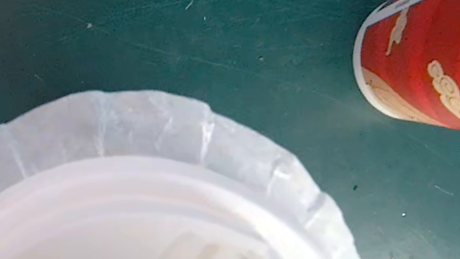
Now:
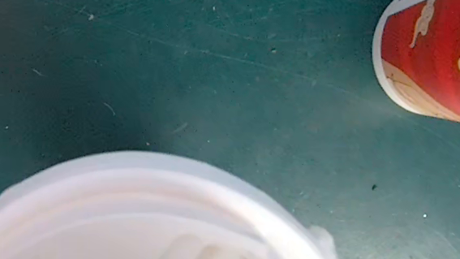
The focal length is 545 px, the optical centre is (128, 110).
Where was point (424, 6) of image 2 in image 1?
[398, 17]
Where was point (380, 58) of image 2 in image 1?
[360, 65]
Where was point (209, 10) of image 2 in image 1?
[200, 20]
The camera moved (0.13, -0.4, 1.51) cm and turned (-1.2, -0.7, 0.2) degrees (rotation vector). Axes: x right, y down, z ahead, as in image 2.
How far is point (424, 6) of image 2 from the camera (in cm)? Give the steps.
Same point in image 1: (398, 17)
Lens distortion: small, but non-square pixels can throw off triangulation
Depth ≈ 21.4 cm
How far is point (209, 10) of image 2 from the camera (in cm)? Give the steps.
Same point in image 1: (200, 20)
Lens distortion: small, but non-square pixels can throw off triangulation
Depth ≈ 26.1 cm
